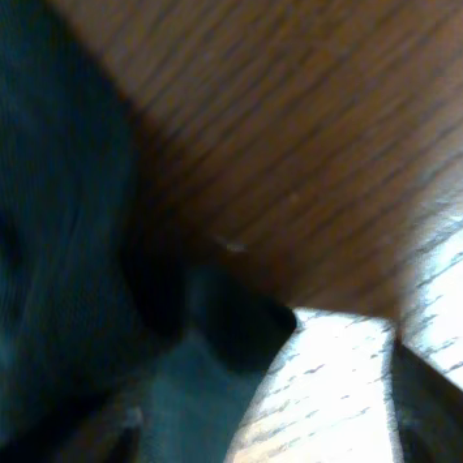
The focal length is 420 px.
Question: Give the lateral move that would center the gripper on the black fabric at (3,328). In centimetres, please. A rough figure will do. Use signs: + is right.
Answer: -6

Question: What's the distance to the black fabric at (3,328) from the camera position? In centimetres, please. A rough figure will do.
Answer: 9

